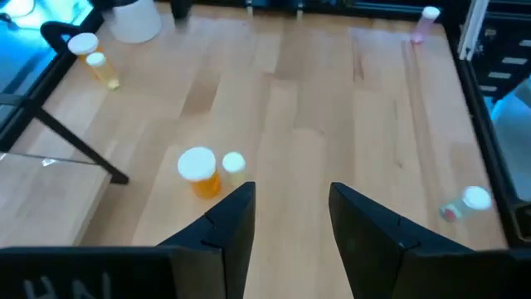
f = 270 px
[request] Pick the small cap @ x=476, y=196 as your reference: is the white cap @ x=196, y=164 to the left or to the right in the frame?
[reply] left
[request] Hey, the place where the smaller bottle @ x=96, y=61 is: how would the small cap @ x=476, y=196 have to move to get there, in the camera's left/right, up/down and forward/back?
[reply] 50.6 cm to the left; 19.4 cm up; 12.0 cm forward
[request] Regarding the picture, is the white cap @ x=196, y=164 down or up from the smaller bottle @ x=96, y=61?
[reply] down
